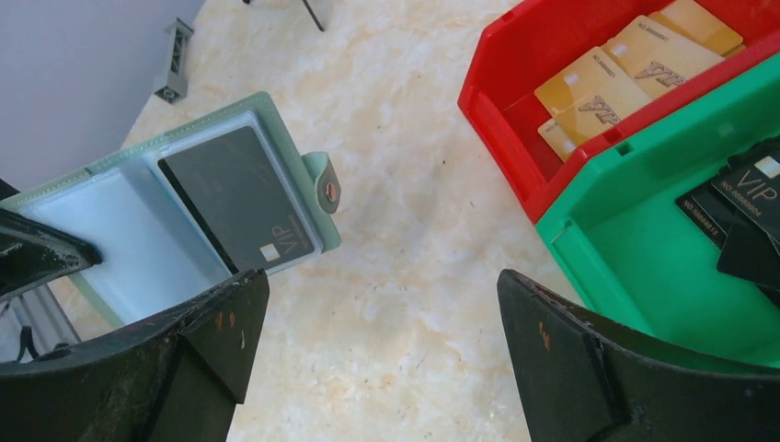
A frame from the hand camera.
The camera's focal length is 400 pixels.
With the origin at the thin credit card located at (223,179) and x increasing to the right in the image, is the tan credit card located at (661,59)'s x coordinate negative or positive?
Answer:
positive
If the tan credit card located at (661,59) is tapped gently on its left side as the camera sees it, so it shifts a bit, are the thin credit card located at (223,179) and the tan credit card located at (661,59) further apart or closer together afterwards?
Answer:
further apart
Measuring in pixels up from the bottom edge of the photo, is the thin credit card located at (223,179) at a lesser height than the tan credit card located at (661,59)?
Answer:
yes
